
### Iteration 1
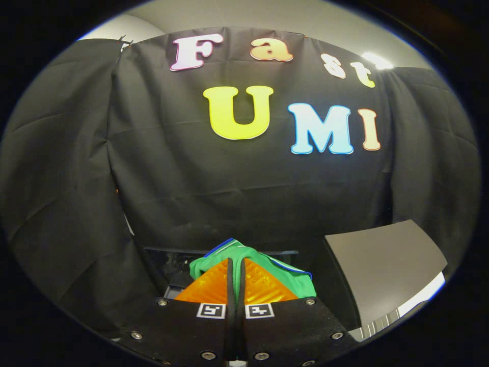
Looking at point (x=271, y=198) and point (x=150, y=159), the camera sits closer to point (x=150, y=159).

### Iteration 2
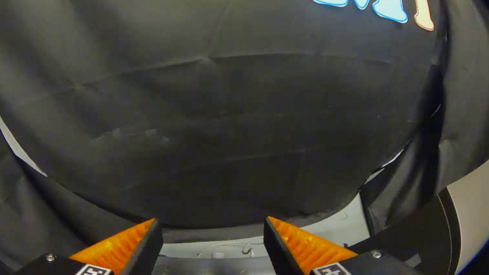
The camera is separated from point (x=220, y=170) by 700 millimetres.
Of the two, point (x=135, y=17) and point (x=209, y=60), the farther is point (x=209, y=60).
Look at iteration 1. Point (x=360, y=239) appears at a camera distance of 330 millimetres.
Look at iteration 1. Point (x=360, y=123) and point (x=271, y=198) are 741 millimetres apart.
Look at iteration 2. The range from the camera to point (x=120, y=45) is 368 millimetres.
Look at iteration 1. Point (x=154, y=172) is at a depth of 677 millimetres.
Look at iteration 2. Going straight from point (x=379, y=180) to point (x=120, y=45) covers 1348 millimetres.
